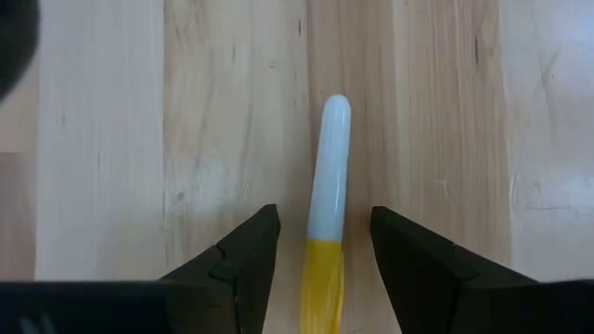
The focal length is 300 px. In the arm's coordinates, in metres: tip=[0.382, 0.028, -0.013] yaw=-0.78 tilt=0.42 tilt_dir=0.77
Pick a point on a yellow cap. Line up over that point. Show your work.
Yellow cap: pixel (322, 286)
Spot straight below the gripper: (326, 222)
Error right in the image ~ -0.002 m
Error up in the image ~ -0.020 m
Image right, in the arm's axes = (cos(yaw), sin(yaw)) = (cos(-0.78), sin(-0.78)) = (0.711, -0.703)
Image up, in the arm's axes = (-sin(yaw), cos(yaw)) = (0.703, 0.711)
Move = error right * image right + error up * image up = -0.002 * (0.711, -0.703) + (-0.020) * (0.703, 0.711) = (-0.015, -0.013) m
Goal = tip + move = (0.382, 0.028) + (-0.015, -0.013) = (0.367, 0.015) m
Length of the move = sqrt((-0.015)**2 + (-0.013)**2) = 0.01985 m
Lined up to begin with (within 0.02 m)? 0.01985 < 0.02, so yes
